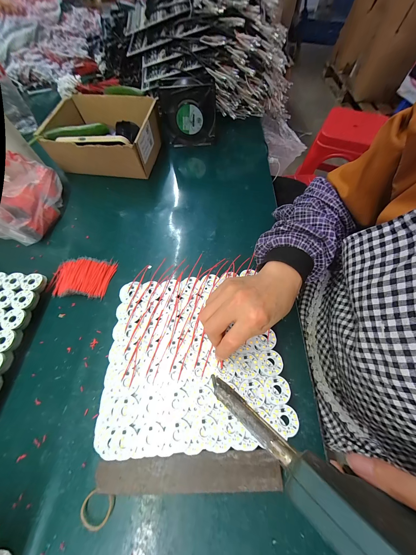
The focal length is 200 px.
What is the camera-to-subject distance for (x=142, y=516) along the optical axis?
21.8 cm

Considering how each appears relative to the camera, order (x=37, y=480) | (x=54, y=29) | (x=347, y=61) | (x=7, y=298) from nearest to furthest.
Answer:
(x=37, y=480), (x=7, y=298), (x=54, y=29), (x=347, y=61)

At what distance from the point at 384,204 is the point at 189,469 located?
395 mm

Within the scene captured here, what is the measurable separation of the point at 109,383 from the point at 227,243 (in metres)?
0.285

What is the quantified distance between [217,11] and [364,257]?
1.891ft

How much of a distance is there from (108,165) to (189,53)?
30.5 cm

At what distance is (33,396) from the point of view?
0.904ft

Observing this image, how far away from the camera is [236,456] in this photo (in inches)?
8.86

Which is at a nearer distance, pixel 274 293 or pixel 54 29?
pixel 274 293

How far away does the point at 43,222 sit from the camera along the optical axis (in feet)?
1.288

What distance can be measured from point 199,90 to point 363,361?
1.788ft

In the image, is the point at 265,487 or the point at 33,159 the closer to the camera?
the point at 265,487

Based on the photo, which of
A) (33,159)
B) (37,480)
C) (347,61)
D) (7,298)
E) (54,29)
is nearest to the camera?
(37,480)

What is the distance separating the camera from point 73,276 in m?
0.344

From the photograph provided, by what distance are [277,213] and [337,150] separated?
0.934m

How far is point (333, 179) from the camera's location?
0.315 m

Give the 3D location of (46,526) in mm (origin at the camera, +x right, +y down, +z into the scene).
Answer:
(-175, 269, 218)

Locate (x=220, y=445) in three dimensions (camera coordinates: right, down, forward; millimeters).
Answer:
(14, 188, 227)

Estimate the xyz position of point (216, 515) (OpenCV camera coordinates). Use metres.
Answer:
(0.009, 0.253, 0.215)

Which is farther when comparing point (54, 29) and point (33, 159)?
point (54, 29)

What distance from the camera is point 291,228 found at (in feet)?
0.923

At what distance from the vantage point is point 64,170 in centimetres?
47.5

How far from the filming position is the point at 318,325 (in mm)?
324
